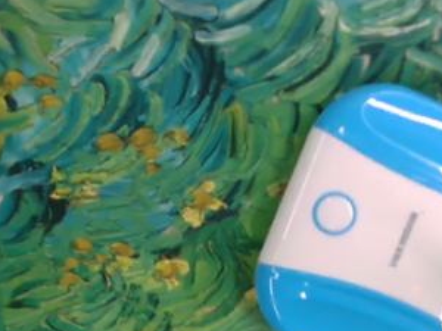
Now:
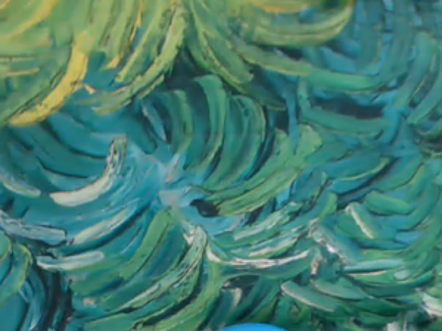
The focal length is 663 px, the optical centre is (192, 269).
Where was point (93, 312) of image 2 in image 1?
[242, 81]
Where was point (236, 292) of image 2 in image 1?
[365, 58]
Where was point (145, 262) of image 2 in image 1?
[285, 33]
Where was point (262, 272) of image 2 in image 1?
[389, 40]
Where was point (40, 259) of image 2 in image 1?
[198, 34]
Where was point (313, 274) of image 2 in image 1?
[435, 40]
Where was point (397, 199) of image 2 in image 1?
out of view
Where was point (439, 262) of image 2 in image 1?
out of view
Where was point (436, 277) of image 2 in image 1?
out of view
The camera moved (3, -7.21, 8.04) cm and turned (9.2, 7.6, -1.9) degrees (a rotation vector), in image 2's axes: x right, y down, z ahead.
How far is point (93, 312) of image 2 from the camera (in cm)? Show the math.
Same point in image 1: (242, 81)
Lens distortion: small
With the camera's turn undone = (242, 81) rotated by (-9.2, -7.6, 1.9) degrees = (158, 193)
Parallax in y = 193 − 312 = -119 px
Pixels from centre = 193 − 269 = -76 px
Depth = (focal length × move down − pixels from centre × move ahead) ÷ parallax = (663 × (-7.21) − (-76) × 8.04) ÷ (-119) = (-4780.23 − (-611.04)) ÷ (-119) = -4169.19 ÷ (-119) = 35.0 cm
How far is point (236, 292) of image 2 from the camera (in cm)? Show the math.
Same point in image 1: (365, 58)
Lens distortion: small
With the camera's turn undone = (365, 58) rotated by (-9.2, -7.6, 1.9) degrees = (274, 178)
Parallax in y = 178 − 292 = -114 px
Pixels from centre = 178 − 269 = -91 px
Depth = (focal length × move down − pixels from centre × move ahead) ÷ parallax = (663 × (-7.21) − (-91) × 8.04) ÷ (-114) = (-4780.23 − (-731.64)) ÷ (-114) = -4048.59 ÷ (-114) = 35.5 cm
